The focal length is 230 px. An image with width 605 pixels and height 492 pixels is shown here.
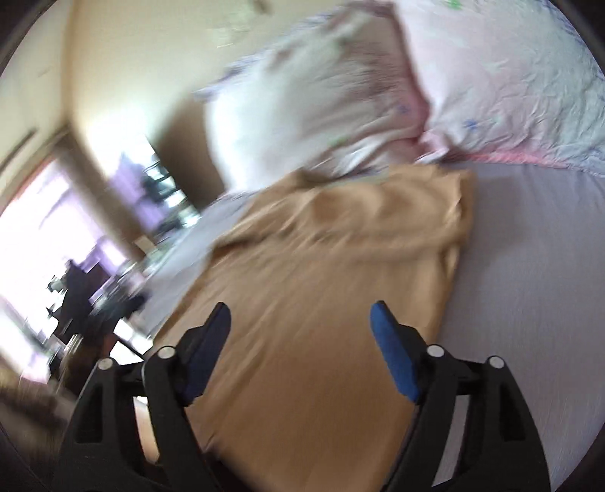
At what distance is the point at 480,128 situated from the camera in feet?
0.74

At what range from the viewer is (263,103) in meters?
0.38

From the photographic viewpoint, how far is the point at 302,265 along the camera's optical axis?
0.27m

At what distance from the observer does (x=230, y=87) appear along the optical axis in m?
0.41

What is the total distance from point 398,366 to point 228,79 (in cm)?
59.1

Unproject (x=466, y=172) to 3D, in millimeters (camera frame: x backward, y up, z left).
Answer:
(-253, 107, -224)

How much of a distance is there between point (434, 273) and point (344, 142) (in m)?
0.28

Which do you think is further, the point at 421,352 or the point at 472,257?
the point at 472,257

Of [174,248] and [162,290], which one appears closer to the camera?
[162,290]

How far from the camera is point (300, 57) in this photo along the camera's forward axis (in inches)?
11.73

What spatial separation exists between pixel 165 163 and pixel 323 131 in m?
1.00

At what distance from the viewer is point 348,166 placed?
39.1 centimetres

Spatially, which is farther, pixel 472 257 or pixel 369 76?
pixel 369 76

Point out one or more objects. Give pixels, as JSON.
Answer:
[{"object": "bright window", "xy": [41, 235]}]

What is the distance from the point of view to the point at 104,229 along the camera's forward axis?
1863mm

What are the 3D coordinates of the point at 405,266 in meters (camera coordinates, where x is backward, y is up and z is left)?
(-0.196, -0.015, -0.091)

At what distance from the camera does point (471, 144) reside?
26.1 centimetres

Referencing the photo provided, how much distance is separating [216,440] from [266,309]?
14.7 cm
